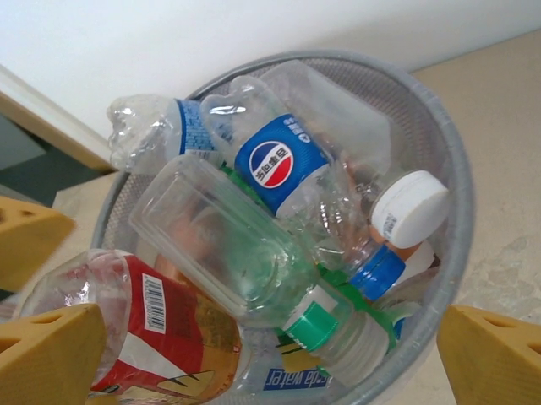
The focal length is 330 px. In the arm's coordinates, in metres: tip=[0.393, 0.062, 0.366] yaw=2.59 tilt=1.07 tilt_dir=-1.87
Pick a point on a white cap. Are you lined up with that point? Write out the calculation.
White cap: at (409, 208)
Spot straight below the gripper: (357, 359)
Gap right in the picture ~ 0.043 m
Gap up in the picture ~ 0.063 m
Picture right, in the arm's axes = (cos(yaw), sin(yaw)) = (cos(2.59), sin(2.59)) = (-0.852, 0.524)
Picture up, in the arm's axes = (-sin(yaw), cos(yaw)) = (-0.524, -0.852)
Move = gap right * picture right + gap up * picture up = 0.043 * (-0.852, 0.524) + 0.063 * (-0.524, -0.852) = (-0.070, -0.031) m
New position = tip + move = (0.393, 0.062) + (-0.070, -0.031) = (0.323, 0.031) m
Distance to move = sqrt((-0.070)**2 + (-0.031)**2) = 0.077 m
Lined up (within 0.02 m)? 0.077 >= 0.02, so no
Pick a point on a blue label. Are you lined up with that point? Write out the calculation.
Blue label: at (275, 160)
Spot straight below the gripper: (357, 359)
Gap right in the picture ~ -0.019 m
Gap up in the picture ~ 0.095 m
Picture right, in the arm's axes = (cos(yaw), sin(yaw)) = (cos(2.59), sin(2.59)) = (-0.852, 0.524)
Picture up, in the arm's axes = (-sin(yaw), cos(yaw)) = (-0.524, -0.852)
Move = gap right * picture right + gap up * picture up = -0.019 * (-0.852, 0.524) + 0.095 * (-0.524, -0.852) = (-0.034, -0.091) m
New position = tip + move = (0.393, 0.062) + (-0.034, -0.091) = (0.359, -0.029) m
Distance to move = sqrt((-0.034)**2 + (-0.091)**2) = 0.097 m
Lined up (within 0.02 m)? 0.097 >= 0.02, so no
